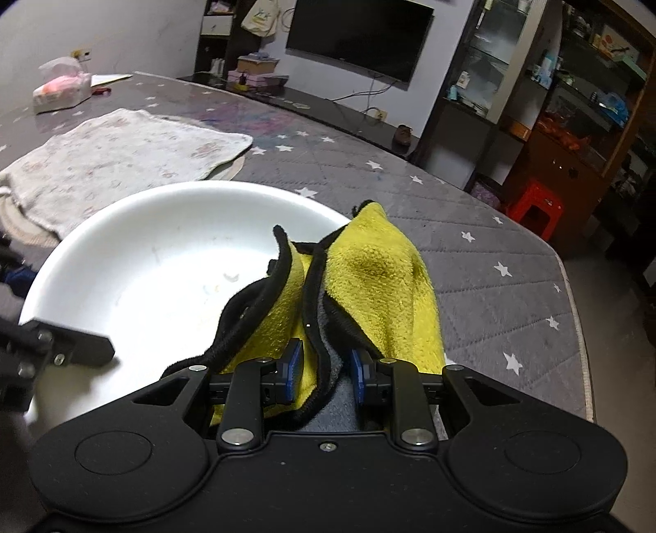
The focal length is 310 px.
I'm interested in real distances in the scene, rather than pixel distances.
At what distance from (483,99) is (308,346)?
5.993 ft

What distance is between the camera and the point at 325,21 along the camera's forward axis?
1.675 meters

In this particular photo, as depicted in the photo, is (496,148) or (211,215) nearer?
(211,215)

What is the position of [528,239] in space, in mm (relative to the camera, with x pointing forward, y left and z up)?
(399, -310, 50)

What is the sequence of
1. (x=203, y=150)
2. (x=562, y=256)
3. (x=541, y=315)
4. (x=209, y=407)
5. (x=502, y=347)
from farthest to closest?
1. (x=562, y=256)
2. (x=203, y=150)
3. (x=541, y=315)
4. (x=502, y=347)
5. (x=209, y=407)

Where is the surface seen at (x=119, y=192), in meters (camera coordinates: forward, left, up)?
(0.238, 0.199, 0.075)

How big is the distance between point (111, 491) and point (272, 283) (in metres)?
0.105

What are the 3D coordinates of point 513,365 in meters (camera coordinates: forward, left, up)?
(0.210, -0.153, -0.078)

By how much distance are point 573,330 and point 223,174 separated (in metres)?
0.433

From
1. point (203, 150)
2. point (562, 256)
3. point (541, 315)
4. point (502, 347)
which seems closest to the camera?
point (502, 347)

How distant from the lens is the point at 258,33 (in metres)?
1.806

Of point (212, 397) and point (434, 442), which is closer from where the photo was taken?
point (434, 442)

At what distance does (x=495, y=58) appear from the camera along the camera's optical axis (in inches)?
49.46

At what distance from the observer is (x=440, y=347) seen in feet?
0.407

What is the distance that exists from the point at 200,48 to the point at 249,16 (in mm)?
511

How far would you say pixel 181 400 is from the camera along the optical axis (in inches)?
2.54

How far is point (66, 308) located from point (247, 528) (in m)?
0.158

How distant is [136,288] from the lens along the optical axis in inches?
6.59

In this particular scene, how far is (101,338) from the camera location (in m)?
0.117

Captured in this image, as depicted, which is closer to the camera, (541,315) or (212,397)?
(212,397)

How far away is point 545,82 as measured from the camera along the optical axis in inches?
46.31

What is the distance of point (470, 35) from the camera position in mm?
1149

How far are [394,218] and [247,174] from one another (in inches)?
6.43
